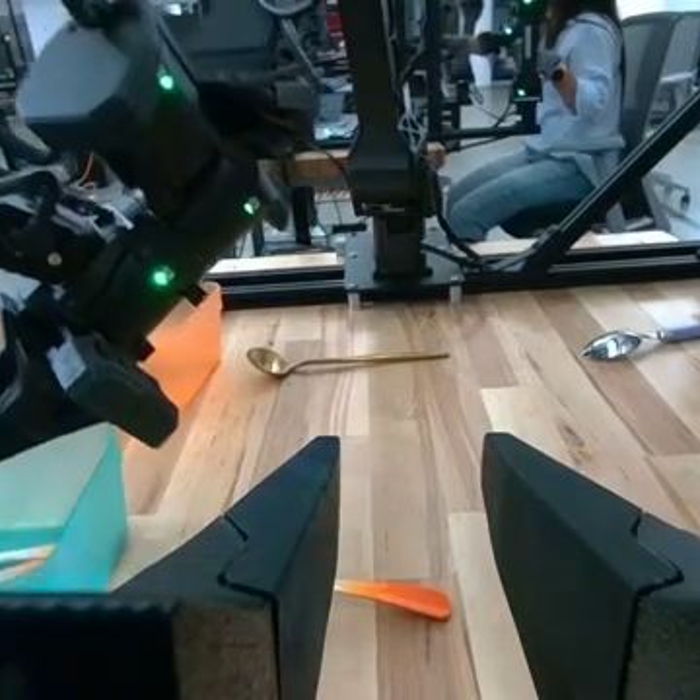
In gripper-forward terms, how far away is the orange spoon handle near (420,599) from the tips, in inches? approx. 6.0 inches
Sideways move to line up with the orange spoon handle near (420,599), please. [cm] 1.8 centimetres to the right
